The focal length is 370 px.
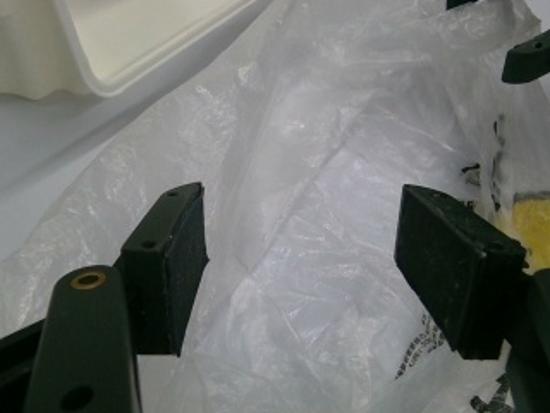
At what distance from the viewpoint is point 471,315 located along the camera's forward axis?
0.075 metres

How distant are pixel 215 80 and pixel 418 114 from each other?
17.1 centimetres

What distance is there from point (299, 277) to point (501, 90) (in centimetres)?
20.2

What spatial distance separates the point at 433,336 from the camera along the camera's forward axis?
0.192m

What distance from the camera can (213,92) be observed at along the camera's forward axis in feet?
0.478

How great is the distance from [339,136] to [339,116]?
1.6 cm

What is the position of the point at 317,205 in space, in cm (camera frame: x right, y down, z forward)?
(2.3, 0.0, 20.3)

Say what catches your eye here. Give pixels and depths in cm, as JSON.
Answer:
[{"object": "bag", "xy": [348, 172], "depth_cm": 22.2}]

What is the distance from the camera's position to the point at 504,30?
0.239m

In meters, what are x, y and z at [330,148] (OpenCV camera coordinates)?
(0.033, -0.035, 0.225)

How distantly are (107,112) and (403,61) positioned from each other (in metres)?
0.190

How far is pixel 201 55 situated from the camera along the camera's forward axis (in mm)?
223

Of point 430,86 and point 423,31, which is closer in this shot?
point 423,31

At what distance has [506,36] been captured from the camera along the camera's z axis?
241 mm

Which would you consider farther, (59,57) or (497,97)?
(497,97)

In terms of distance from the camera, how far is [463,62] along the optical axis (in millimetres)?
261

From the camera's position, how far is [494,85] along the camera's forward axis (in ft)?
0.863

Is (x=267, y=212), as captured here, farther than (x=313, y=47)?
No
